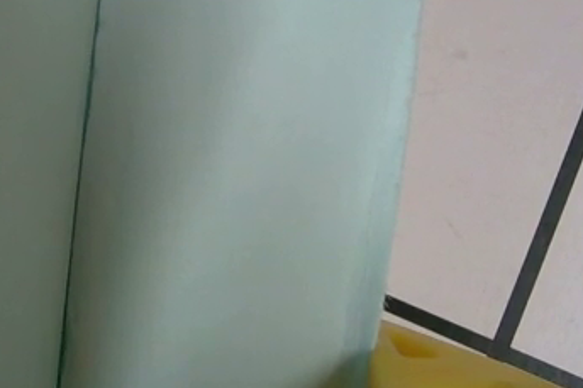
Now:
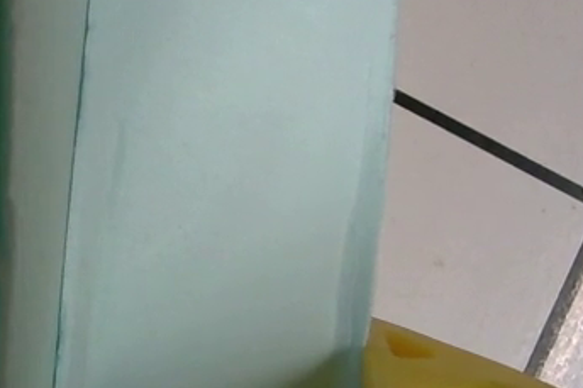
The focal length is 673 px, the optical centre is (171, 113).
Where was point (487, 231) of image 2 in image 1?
[514, 12]
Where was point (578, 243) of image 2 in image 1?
out of view
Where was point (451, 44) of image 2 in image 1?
out of view
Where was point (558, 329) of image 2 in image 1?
out of view
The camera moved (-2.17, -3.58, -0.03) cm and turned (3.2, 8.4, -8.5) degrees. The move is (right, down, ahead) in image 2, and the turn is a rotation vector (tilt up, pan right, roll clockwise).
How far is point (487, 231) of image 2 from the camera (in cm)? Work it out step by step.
In image 1: (514, 12)
Lens distortion: small
Without the rotation = (514, 12) rotated by (-3.2, -8.4, 8.5) degrees = (404, 96)
Shift in y = 96 - 231 = -135 px
Pixels from centre = 96 - 113 = -17 px
Depth = (focal length · move down - pixels from centre · move ahead) / shift = (673 · (-3.58) - (-17) · (-0.03)) / (-135) = (-2409.34 - 0.51) / (-135) = -2409.85 / (-135) = 17.9 cm
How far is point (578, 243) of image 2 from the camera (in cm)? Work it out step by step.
In image 1: out of view, so can't triangulate
Depth ≈ 17.6 cm
